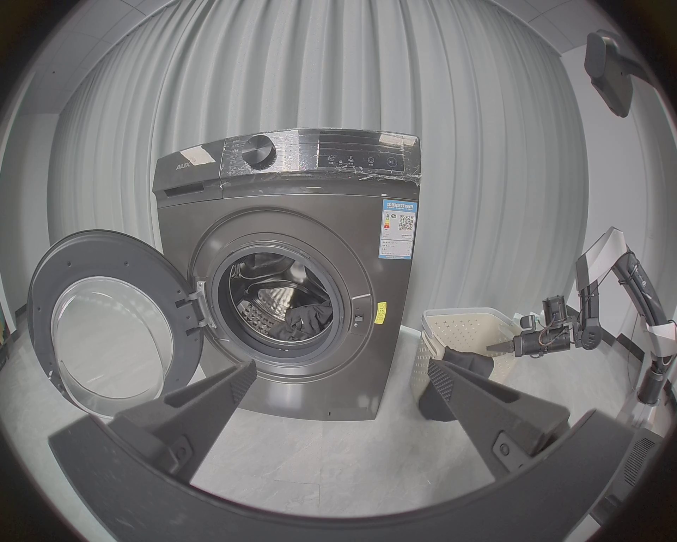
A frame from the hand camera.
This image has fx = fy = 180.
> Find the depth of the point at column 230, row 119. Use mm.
668 mm.
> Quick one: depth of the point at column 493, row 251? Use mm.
892 mm.
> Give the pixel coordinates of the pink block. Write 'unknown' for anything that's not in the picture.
unknown
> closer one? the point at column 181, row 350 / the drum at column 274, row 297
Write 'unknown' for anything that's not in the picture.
The point at column 181, row 350.
